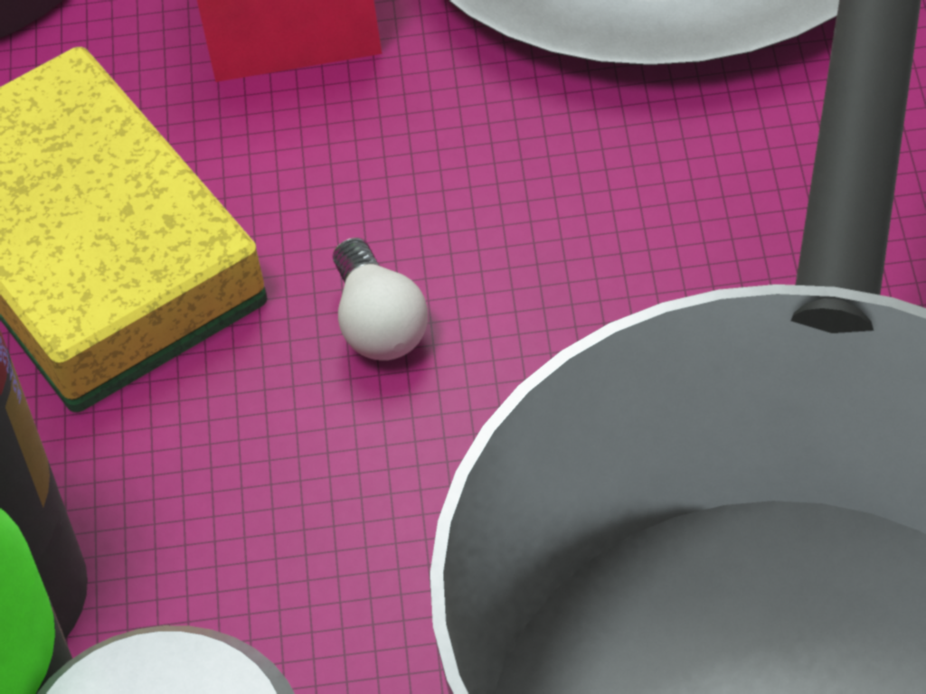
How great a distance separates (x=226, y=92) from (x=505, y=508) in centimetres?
23.6

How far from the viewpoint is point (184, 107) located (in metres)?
0.853

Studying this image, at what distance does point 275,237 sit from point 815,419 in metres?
0.196

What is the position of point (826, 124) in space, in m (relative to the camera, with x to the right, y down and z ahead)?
(0.096, -0.059, 0.694)

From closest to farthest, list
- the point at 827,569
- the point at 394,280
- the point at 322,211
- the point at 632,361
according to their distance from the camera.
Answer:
the point at 632,361, the point at 827,569, the point at 394,280, the point at 322,211

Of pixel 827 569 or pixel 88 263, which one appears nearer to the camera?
pixel 827 569

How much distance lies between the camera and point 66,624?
0.732 metres

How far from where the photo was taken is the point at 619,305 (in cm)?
78.9

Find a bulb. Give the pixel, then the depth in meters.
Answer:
(377, 304), 0.765 meters

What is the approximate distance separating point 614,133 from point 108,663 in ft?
1.012

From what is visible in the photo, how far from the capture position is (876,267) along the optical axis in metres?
0.675

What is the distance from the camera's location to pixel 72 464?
77.1 cm

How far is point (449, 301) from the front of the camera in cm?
79.6

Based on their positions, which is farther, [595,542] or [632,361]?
[595,542]

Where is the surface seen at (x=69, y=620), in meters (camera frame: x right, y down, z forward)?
(-0.110, 0.076, 0.732)

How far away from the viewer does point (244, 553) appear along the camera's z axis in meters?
0.747

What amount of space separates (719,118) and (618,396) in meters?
0.174

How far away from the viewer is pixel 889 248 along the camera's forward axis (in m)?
0.794
